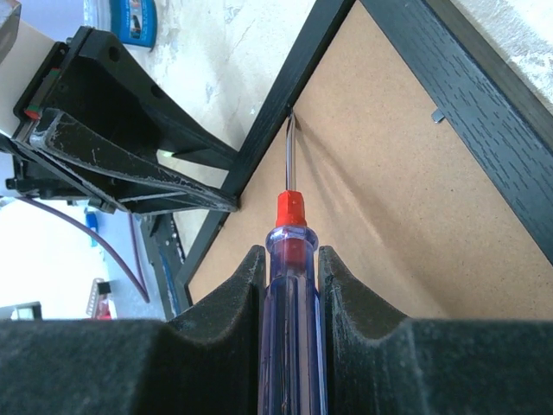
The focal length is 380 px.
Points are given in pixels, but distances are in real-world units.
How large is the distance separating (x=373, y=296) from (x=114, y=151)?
0.182 m

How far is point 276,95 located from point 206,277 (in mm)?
188

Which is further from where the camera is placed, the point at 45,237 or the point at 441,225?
the point at 45,237

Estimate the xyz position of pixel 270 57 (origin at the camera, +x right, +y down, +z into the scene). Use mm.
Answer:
(-3, -102, 257)

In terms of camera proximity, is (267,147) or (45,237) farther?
(45,237)

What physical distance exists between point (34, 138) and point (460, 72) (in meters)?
0.194

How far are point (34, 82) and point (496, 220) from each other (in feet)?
0.745

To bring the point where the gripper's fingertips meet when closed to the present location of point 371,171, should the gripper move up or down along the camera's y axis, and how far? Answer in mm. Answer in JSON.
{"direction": "up", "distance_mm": 33}

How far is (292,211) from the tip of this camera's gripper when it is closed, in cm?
1.7

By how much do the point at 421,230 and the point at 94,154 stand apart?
17.6 centimetres

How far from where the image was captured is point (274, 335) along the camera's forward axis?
110mm

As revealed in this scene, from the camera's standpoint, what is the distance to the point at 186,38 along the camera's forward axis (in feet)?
1.269

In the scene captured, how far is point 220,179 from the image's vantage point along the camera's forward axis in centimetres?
34.0

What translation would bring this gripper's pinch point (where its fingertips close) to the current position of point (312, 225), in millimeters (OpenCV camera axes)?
(12, -8, 51)

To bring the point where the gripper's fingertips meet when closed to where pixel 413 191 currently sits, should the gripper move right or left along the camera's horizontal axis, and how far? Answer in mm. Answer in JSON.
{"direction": "right", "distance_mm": 46}

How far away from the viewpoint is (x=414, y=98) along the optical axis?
0.458ft

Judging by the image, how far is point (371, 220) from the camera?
164 millimetres

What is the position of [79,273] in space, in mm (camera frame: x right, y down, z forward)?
(-1418, 480, 2781)

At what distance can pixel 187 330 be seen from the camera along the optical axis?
7.0cm

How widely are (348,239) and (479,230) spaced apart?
0.215 ft

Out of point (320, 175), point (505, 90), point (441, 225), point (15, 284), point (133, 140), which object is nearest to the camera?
point (505, 90)

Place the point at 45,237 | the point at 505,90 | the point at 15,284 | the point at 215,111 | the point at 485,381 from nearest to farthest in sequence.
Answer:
the point at 485,381 → the point at 505,90 → the point at 215,111 → the point at 15,284 → the point at 45,237

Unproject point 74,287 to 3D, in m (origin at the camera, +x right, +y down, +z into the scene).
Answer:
(-1.423, 0.567, 2.718)

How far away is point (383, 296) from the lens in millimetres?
161

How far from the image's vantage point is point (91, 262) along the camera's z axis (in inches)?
111.91

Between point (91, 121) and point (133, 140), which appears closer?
point (91, 121)

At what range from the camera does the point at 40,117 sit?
0.199 meters
